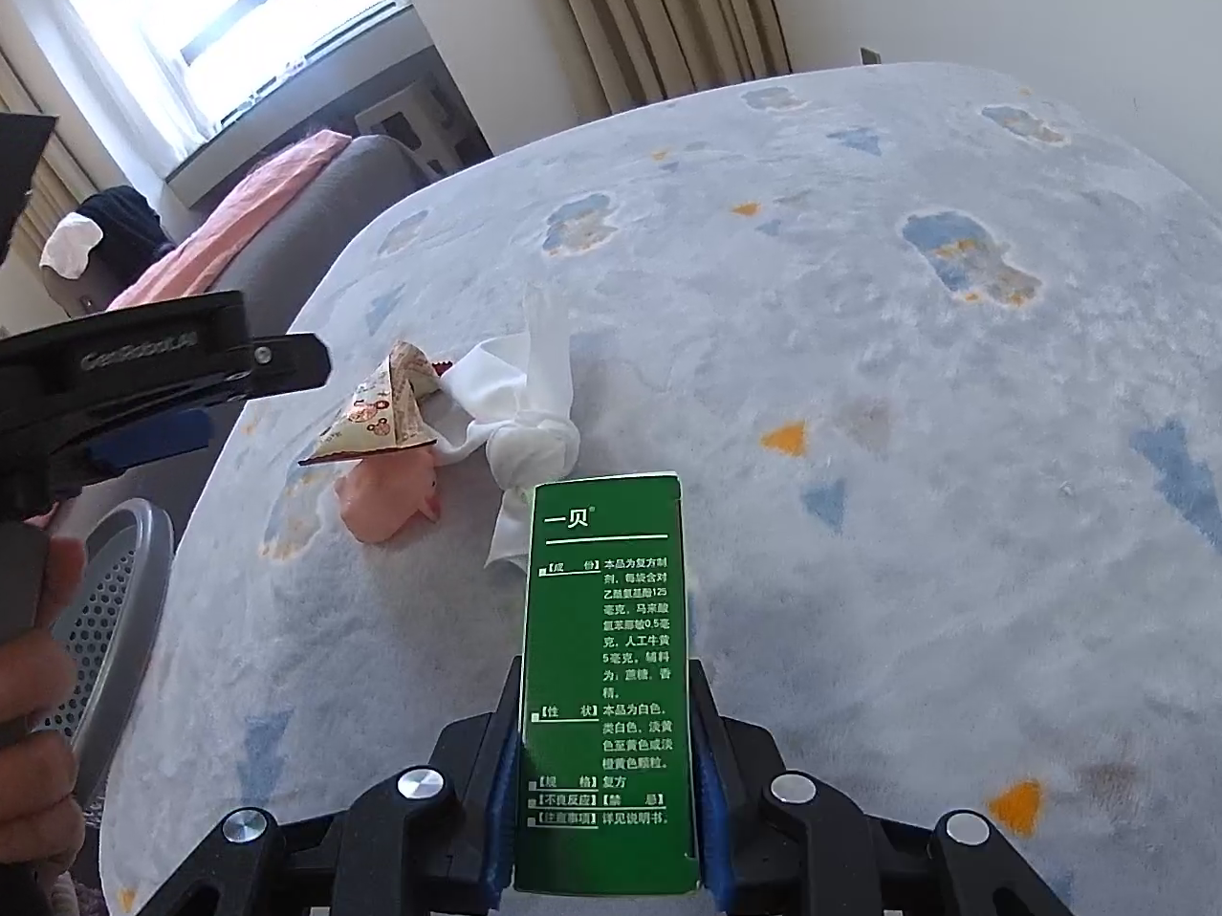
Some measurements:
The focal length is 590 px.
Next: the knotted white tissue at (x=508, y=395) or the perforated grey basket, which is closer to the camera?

The knotted white tissue.

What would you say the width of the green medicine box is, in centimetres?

2.8cm.

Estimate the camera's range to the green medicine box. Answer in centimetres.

8.7cm.

